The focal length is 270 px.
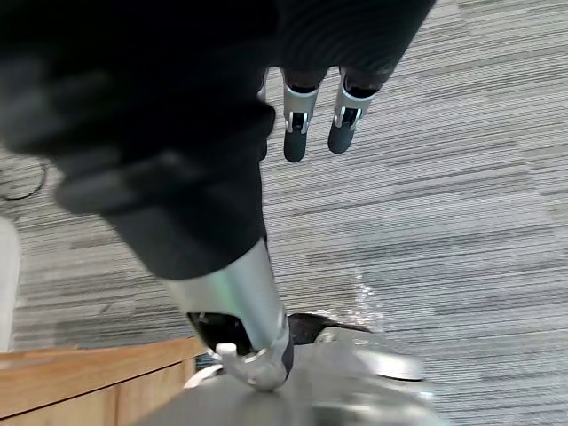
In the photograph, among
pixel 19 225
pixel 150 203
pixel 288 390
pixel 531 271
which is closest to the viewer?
pixel 150 203

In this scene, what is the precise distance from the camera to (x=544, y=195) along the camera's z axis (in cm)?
60.5

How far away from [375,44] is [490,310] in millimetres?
700

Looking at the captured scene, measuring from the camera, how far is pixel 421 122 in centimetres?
70.7

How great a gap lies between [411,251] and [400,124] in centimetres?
34.3

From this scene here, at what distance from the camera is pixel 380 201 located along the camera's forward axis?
0.67 meters

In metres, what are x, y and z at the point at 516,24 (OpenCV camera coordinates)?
(0.679, -0.566, 0.737)

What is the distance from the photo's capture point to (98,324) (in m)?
0.72

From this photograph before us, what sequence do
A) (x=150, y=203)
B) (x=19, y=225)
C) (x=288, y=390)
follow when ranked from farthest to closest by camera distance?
(x=19, y=225), (x=288, y=390), (x=150, y=203)

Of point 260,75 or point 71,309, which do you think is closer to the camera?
point 260,75

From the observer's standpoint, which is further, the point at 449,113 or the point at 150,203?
the point at 449,113

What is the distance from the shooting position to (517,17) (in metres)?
0.74

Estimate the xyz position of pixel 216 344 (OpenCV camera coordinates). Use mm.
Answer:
(-22, 45, 99)

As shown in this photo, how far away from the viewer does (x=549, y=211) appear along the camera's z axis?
594 mm

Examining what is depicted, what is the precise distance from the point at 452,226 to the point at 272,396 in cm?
63.9

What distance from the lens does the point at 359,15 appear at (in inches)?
2.36

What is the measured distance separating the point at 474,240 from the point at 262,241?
0.70 metres

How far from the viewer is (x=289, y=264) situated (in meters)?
0.67

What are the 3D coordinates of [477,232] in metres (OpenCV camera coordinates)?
(0.460, 0.020, 0.612)

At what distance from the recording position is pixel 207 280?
77 mm

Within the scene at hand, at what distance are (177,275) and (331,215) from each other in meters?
0.63

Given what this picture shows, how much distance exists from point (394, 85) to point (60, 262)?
3.582 feet

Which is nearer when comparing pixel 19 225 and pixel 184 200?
pixel 184 200
